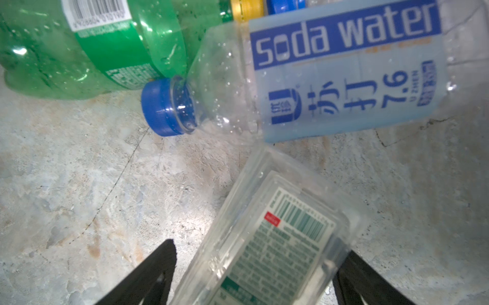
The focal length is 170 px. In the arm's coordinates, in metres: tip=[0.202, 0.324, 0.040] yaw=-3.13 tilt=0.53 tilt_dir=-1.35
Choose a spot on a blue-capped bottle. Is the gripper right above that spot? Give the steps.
Blue-capped bottle: at (345, 66)
Where the gripper would land: (255, 224)
Error right in the picture ≈ 0.043 m
Error up in the picture ≈ 0.082 m
Picture right, in the arm's axes = (cos(yaw), sin(yaw)) = (cos(-3.13), sin(-3.13)) = (-1.000, -0.012)
Picture up, in the arm's axes = (-sin(yaw), cos(yaw)) = (0.012, -1.000)
Move = error right × picture right + error up × picture up = 0.043 × (-1.000, -0.012) + 0.082 × (0.012, -1.000) = (-0.042, -0.083) m
New position = tip + move = (0.202, 0.324) + (-0.042, -0.083) = (0.160, 0.241) m
Distance to move = √((-0.042)² + (-0.083)²) = 0.093 m
Lined up (within 0.02 m)? 0.093 ≥ 0.02, so no
